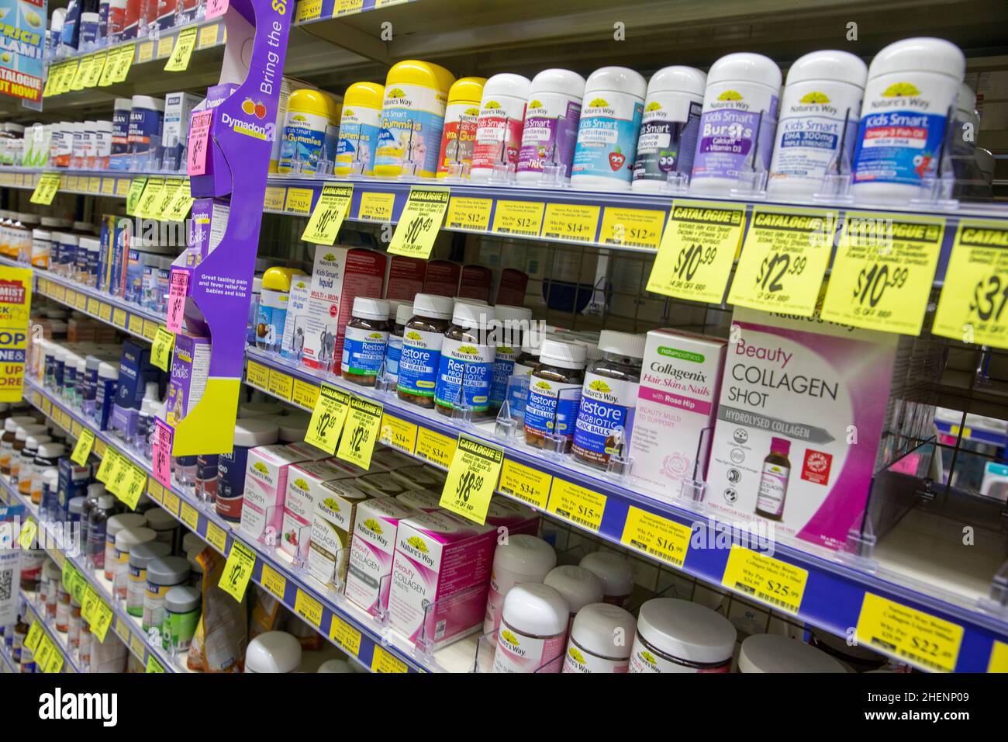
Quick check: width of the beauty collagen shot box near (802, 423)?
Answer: 11 centimeters.
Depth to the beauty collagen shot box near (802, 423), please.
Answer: 56 centimeters.
